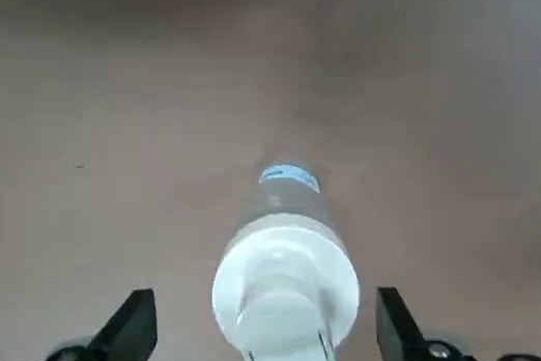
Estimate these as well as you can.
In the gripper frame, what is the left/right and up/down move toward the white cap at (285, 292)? right by 7 mm, then up by 17 mm
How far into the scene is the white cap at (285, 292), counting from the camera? around 121 mm
